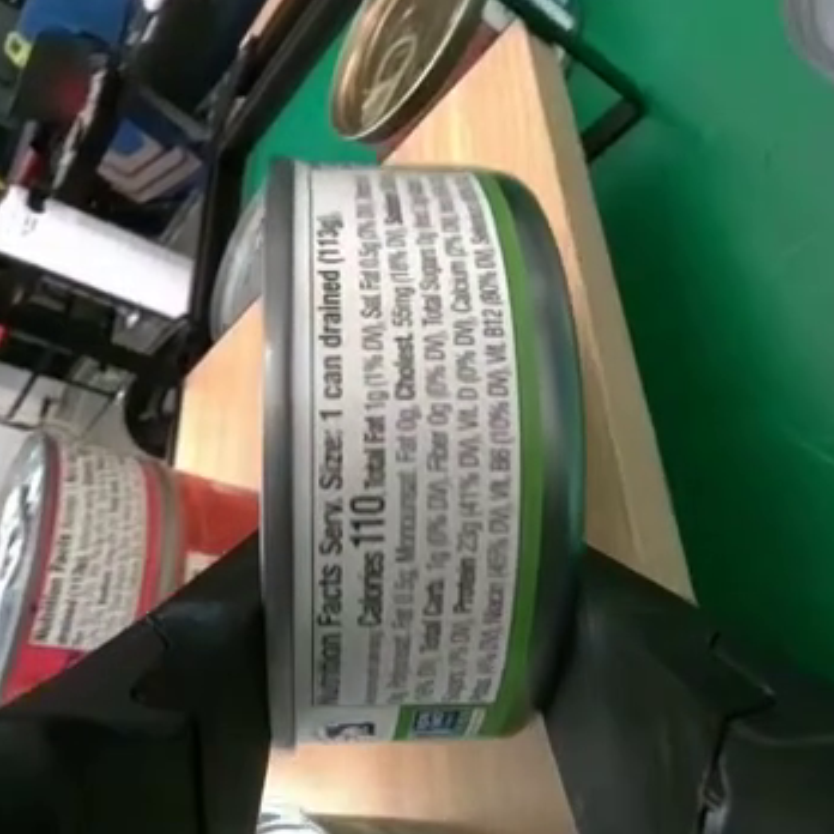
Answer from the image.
How wide is the green-label tin located at (408, 458) from the gripper's point of view in inches? Format: JSON

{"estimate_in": 1.3}

How long is the green-label tin located at (408, 458) physically in inches? Format: JSON

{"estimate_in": 2.7}

